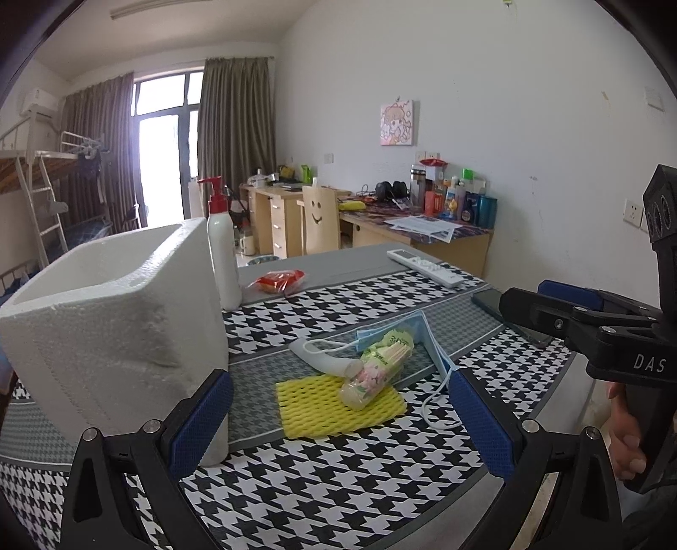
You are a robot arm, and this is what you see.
Which sits in front relative to the camera, the white remote at (427,266) or the red snack packet at (279,281)?
Answer: The red snack packet.
Which sits in front relative to the camera, the surface at (287,144) or the surface at (499,409)?
Answer: The surface at (499,409).
Which sits in front relative to the camera, the white pump bottle at (222,250) or the surface at (413,89)?
Answer: The white pump bottle at (222,250).
Which sits in front relative to the camera, the surface at (185,100) or the surface at (471,323)?
Answer: The surface at (471,323).
